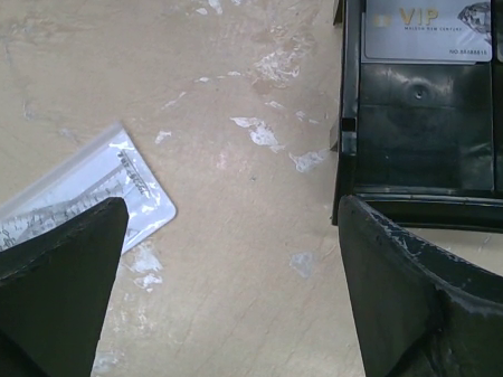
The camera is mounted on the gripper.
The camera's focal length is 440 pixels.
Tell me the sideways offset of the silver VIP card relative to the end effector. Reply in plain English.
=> 4.8 in to the right or so.
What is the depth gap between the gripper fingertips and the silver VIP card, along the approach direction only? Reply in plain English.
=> Roughly 7.0 in ahead of the tips.
